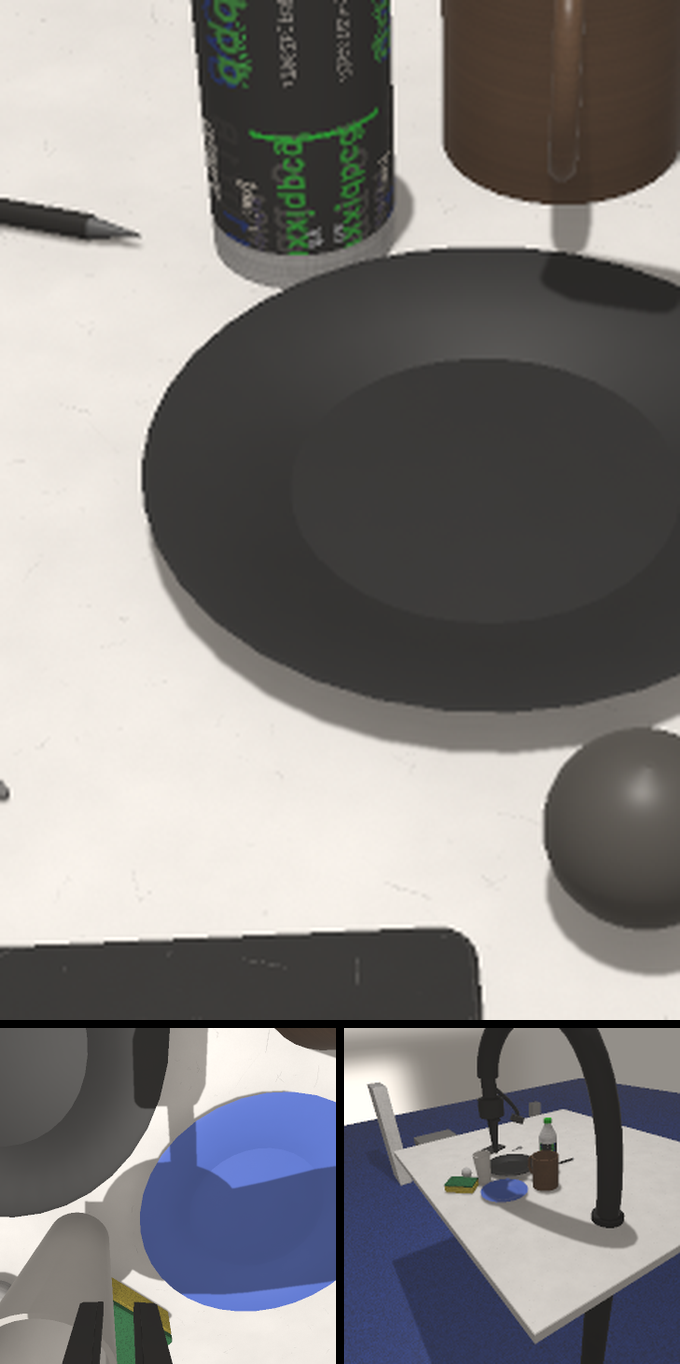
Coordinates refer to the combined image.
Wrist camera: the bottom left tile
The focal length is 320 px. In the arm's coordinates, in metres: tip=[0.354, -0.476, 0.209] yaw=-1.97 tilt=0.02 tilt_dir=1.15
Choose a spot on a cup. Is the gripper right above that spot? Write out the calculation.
Cup: at (52, 1296)
Spot straight below the gripper: (123, 1187)
Error right in the image ~ -0.029 m
Error up in the image ~ -0.012 m
Image right, in the arm's axes = (cos(yaw), sin(yaw)) = (cos(-1.97), sin(-1.97)) = (-0.389, -0.921)
Image up, in the arm's axes = (-sin(yaw), cos(yaw)) = (0.921, -0.389)
Move = error right * image right + error up * image up = -0.029 * (-0.389, -0.921) + (-0.012) * (0.921, -0.389) = (0.000, 0.031) m
New position = tip + move = (0.354, -0.476) + (0.000, 0.031) = (0.354, -0.445) m
Distance to move = sqrt(0.000**2 + 0.031**2) = 0.031 m
Lined up (within 0.02 m)? 0.031 >= 0.02, so no
